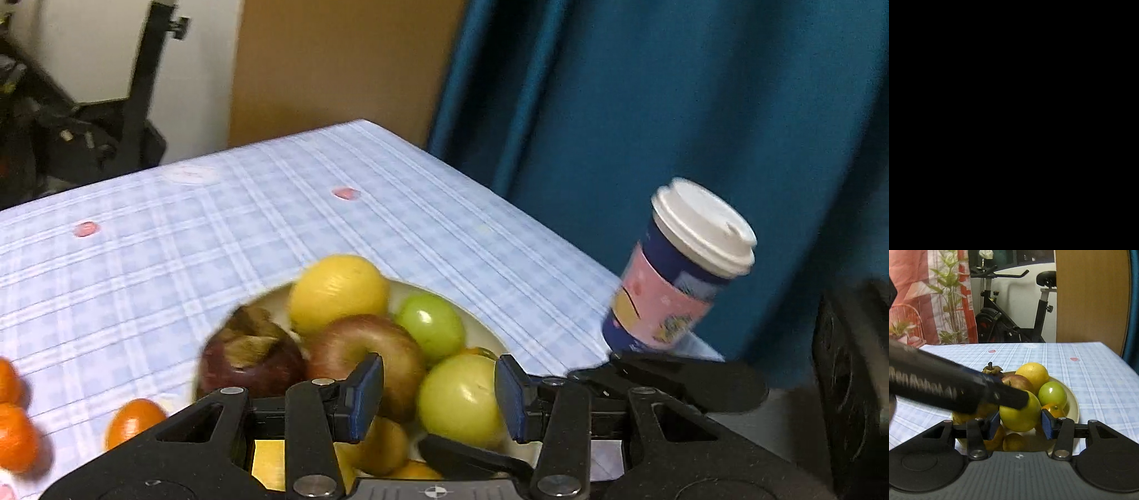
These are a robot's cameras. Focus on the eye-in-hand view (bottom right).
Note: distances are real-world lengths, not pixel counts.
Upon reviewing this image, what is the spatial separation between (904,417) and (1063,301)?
660 millimetres

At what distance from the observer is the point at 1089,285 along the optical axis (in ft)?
1.369

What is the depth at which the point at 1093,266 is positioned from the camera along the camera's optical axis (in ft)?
1.194

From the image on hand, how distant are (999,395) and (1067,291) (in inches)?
22.71

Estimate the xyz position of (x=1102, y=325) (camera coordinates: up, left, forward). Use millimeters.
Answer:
(199, -347, 468)

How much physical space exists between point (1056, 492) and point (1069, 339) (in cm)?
63.7

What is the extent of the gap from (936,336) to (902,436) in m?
1.004

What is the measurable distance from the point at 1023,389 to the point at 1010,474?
0.151m

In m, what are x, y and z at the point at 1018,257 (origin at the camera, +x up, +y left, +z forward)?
(1.254, -0.034, 1.156)

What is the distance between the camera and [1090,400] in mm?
241

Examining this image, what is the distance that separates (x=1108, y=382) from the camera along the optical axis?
11.04 inches

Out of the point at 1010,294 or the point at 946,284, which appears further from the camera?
the point at 1010,294

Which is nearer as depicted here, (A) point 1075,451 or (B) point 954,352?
(A) point 1075,451

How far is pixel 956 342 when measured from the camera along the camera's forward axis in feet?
3.798

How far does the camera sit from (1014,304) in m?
1.358

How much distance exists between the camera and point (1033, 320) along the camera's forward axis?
131.3cm

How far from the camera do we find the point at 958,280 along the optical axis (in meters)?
0.957

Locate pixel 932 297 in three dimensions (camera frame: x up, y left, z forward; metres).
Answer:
(0.589, 0.627, 0.851)

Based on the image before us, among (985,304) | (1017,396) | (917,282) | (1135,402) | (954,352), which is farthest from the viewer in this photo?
(985,304)

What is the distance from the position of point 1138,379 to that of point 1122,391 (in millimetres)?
103

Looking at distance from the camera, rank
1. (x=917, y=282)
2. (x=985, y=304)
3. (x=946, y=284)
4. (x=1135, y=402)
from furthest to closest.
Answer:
(x=985, y=304) → (x=946, y=284) → (x=917, y=282) → (x=1135, y=402)

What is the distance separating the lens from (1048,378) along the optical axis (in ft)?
0.800

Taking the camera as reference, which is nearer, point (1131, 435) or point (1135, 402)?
point (1131, 435)
